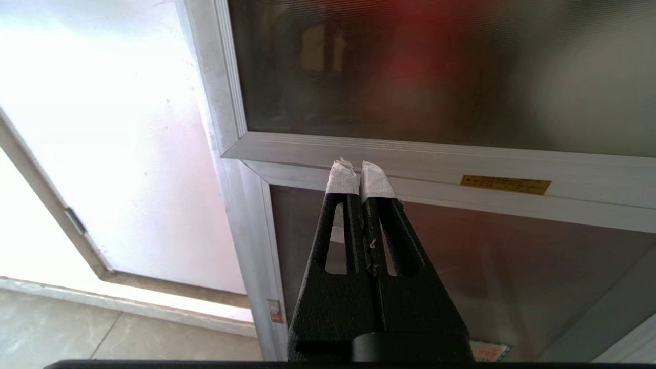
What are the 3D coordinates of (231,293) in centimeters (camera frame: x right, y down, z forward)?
(-30.9, 33.8, 105.6)

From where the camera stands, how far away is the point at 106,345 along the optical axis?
1119 millimetres

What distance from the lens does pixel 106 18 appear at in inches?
21.61

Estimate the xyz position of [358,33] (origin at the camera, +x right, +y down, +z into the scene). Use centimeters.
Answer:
(2.6, -13.8, 29.8)

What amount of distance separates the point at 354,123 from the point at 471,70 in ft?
0.40

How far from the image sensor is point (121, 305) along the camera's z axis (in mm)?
1179

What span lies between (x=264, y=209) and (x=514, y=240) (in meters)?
0.32

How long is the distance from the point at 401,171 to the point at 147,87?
1.691ft

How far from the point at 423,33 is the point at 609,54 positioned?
155 mm

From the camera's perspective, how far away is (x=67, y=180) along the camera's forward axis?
84.2 cm

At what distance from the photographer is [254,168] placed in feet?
1.35

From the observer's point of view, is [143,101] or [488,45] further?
[143,101]

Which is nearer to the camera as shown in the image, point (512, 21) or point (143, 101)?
point (512, 21)

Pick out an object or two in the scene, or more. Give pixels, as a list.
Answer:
- smaller glass door (512, 267)

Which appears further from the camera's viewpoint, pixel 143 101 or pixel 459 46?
pixel 143 101

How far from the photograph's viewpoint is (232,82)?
0.34m

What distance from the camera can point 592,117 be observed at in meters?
0.31

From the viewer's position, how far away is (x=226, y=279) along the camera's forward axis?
1.01m
